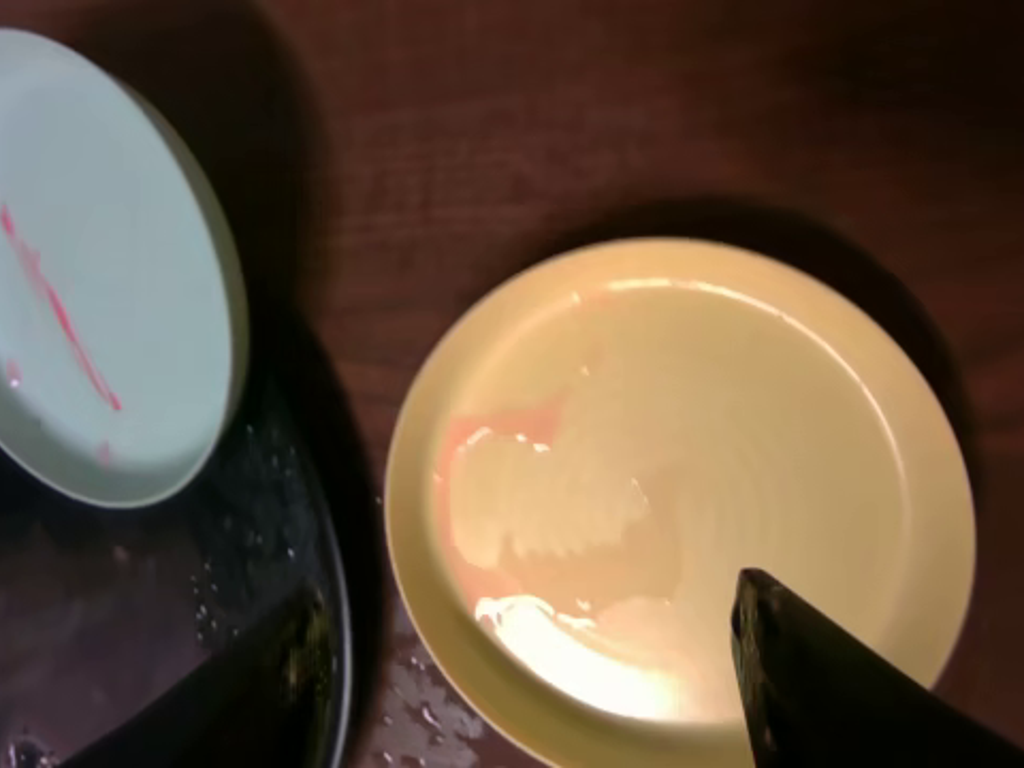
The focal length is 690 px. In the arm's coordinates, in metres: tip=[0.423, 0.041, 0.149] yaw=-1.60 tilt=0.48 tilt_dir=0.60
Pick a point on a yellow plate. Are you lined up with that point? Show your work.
Yellow plate: at (673, 427)
Spot straight below the gripper: (639, 465)
Gap right in the image ≈ 0.011 m
Gap up in the image ≈ 0.014 m
Image right, in the arm's axes = (cos(yaw), sin(yaw)) = (cos(-1.60), sin(-1.60)) = (-0.029, -1.000)
Image up, in the arm's axes = (-sin(yaw), cos(yaw)) = (1.000, -0.029)
Move = gap right × image right + gap up × image up = 0.011 × (-0.029, -1.000) + 0.014 × (1.000, -0.029) = (0.014, -0.011) m
Goal = tip + move = (0.423, 0.041) + (0.014, -0.011) = (0.437, 0.030) m
Distance to move = √(0.014² + (-0.011)²) = 0.018 m
Lined up (within 0.02 m)? 0.018 < 0.02, so yes
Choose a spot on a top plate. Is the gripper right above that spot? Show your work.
Top plate: at (71, 263)
Spot straight below the gripper: (639, 465)
Gap right in the image ≈ -0.235 m
Gap up in the image ≈ 0.074 m
Image right, in the arm's axes = (cos(yaw), sin(yaw)) = (cos(-1.60), sin(-1.60)) = (-0.029, -1.000)
Image up, in the arm's axes = (-sin(yaw), cos(yaw)) = (1.000, -0.029)
Move = gap right × image right + gap up × image up = -0.235 × (-0.029, -1.000) + 0.074 × (1.000, -0.029) = (0.081, 0.233) m
Goal = tip + move = (0.423, 0.041) + (0.081, 0.233) = (0.504, 0.274) m
Distance to move = √(0.081² + 0.233²) = 0.247 m
Lined up (within 0.02 m)? 0.247 ≥ 0.02, so no
